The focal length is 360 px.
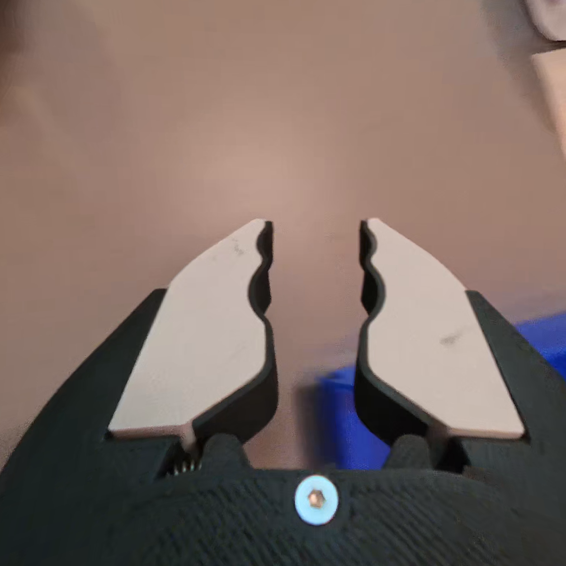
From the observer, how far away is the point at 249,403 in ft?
0.24

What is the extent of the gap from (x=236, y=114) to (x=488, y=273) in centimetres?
24.3

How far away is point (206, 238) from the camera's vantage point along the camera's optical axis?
0.24 meters

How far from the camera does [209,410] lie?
0.07 metres

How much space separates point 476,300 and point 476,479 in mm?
44

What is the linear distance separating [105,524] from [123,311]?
0.19 metres

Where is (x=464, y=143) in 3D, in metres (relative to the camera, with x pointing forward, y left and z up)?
(0.296, -0.161, 0.124)

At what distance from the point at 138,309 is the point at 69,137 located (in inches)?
7.37

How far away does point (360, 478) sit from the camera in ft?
0.18

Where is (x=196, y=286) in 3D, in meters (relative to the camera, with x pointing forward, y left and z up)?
(0.097, 0.022, 0.000)

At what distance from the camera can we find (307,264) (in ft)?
0.85

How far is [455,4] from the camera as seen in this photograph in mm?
294

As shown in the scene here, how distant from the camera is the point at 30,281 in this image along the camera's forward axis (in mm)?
219

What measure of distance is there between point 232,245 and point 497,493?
0.09 metres

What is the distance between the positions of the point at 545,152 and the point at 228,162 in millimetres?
304

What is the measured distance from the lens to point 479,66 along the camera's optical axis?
30.0 centimetres

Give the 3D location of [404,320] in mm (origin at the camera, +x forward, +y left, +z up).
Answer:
(84, -29, -8)

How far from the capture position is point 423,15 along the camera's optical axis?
285 mm
